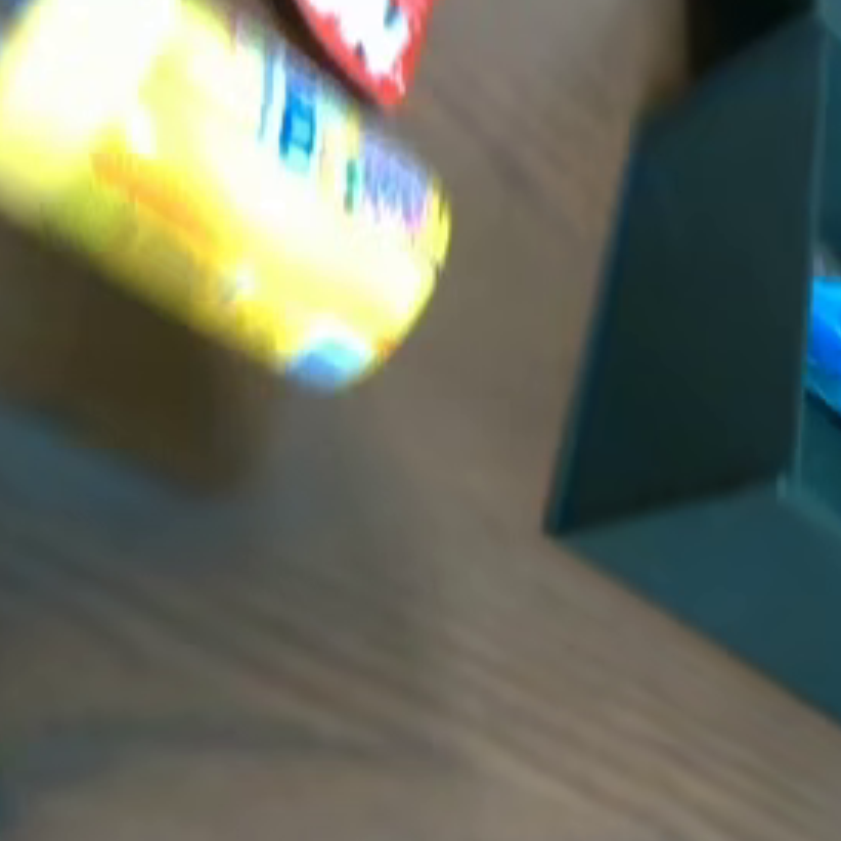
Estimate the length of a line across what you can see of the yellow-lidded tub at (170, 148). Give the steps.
True size ≈ 5.8 cm
Edge pixels: (141, 293), (285, 54)
Size in pixels = √((285 − 141)² + (293 − 54)²) = 279 px
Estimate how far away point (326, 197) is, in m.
0.198
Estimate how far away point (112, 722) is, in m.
0.199
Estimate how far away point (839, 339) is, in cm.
36.1
